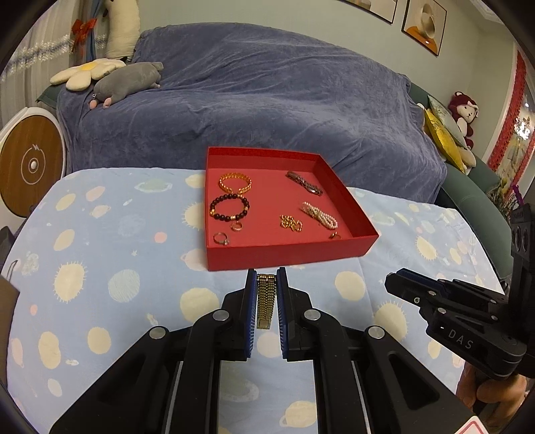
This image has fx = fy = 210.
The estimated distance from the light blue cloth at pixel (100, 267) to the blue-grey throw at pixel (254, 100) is 911 millimeters.
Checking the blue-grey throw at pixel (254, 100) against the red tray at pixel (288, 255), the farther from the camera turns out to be the blue-grey throw.
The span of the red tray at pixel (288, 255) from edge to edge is 253 millimeters.
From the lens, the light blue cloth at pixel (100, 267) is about 205 millimeters away.
